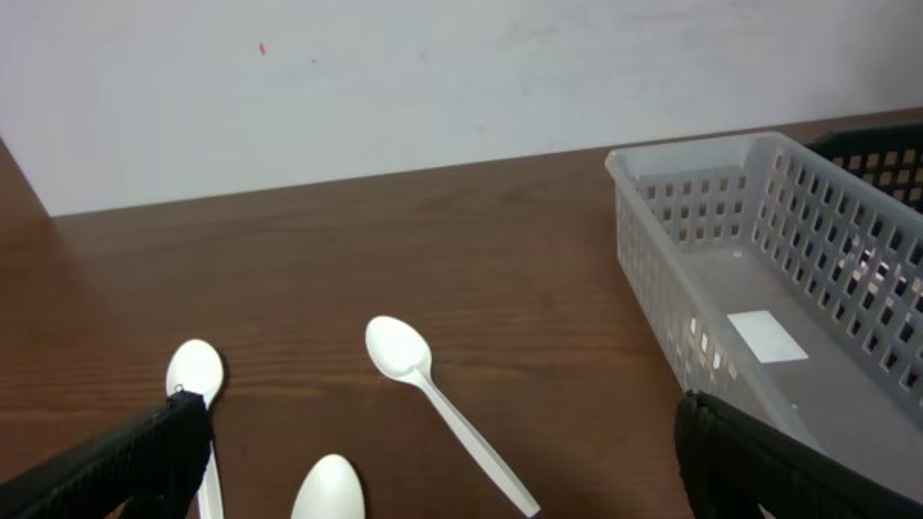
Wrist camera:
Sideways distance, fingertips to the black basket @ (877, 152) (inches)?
12.3in to the right

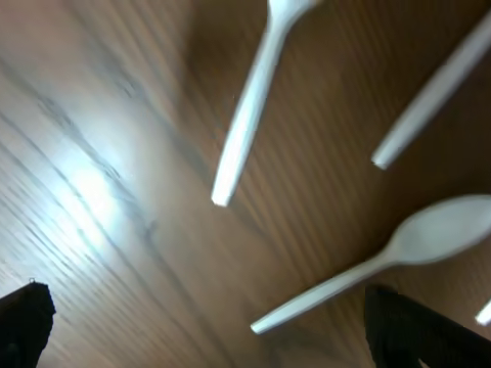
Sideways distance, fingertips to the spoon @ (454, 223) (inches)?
6.1in to the right

